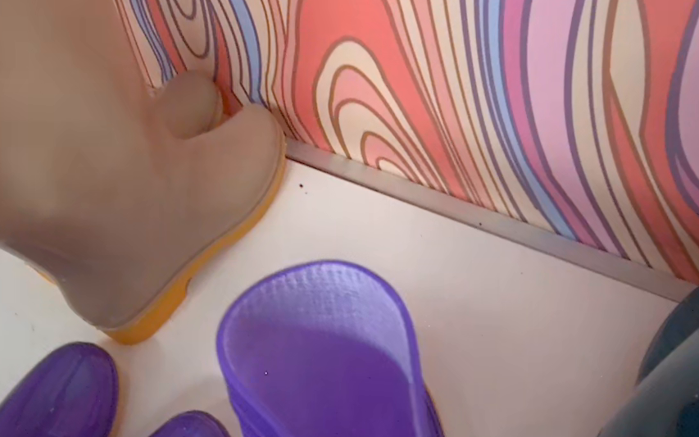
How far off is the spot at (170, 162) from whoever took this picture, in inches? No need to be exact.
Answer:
It's 16 in away.
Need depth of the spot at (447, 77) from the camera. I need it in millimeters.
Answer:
452 mm from the camera.
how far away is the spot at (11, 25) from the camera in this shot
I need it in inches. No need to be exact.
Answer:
Looks like 11 in.
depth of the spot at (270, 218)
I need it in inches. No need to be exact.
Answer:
The depth is 20 in.
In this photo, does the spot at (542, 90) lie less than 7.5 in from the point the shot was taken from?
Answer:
No.
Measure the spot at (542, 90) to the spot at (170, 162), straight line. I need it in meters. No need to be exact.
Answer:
It's about 0.27 m.
